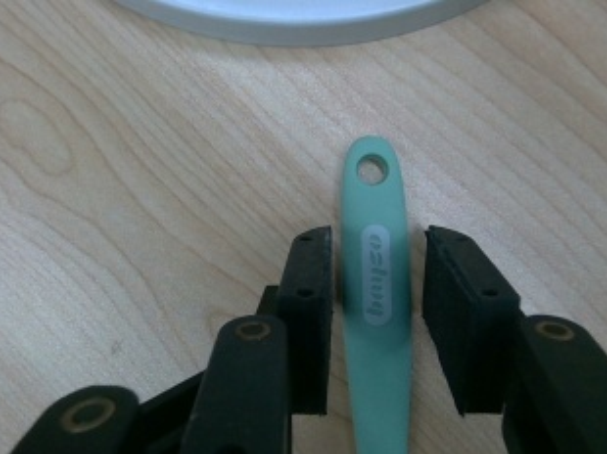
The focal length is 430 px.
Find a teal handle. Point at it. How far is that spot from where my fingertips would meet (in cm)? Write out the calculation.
Where the fingertips would meet: pixel (377, 259), depth ≈ 11.2 cm
Teal handle: pixel (374, 222), depth ≈ 9.2 cm
Ahead = object depth - fingertip depth = 9.2 - 11.2 = -2.0 cm
Right of the fingertips ≈ -0.2 cm
Down from the fingertips ≈ -0.9 cm
Straight-line distance = sqrt(ahead^2 + right^2 + down^2) = sqrt((-2.0)^2 + (-0.2)^2 + (-0.9)^2) = 2.2 cm
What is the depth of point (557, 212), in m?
0.115
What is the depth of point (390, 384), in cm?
9.1
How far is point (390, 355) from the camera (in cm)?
9.1
